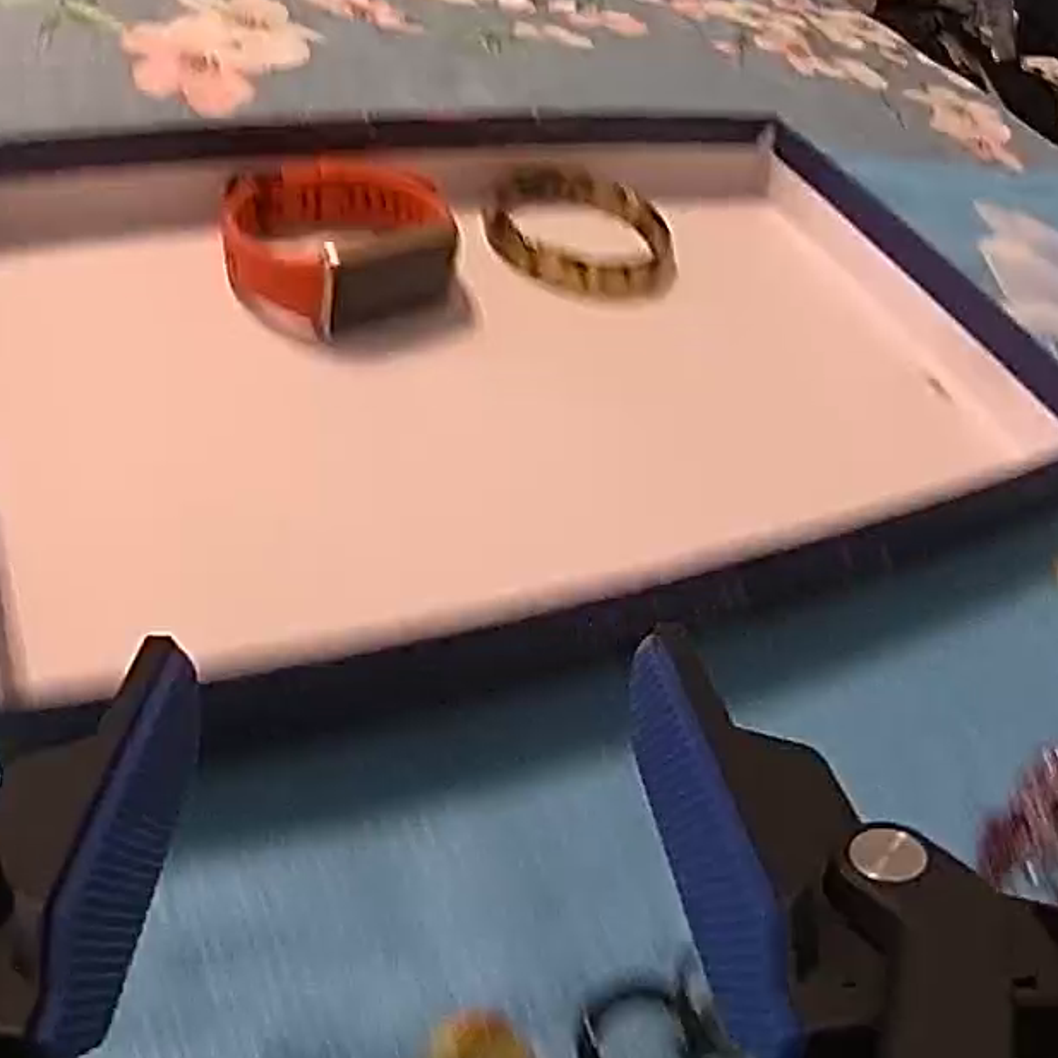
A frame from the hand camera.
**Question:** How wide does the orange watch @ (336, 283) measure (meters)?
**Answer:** 0.063 m

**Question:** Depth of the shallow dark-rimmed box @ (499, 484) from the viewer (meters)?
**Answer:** 0.247 m

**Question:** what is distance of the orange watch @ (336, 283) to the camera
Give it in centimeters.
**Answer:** 26.7 cm

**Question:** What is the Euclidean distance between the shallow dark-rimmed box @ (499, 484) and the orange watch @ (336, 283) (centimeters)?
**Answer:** 6.6 cm

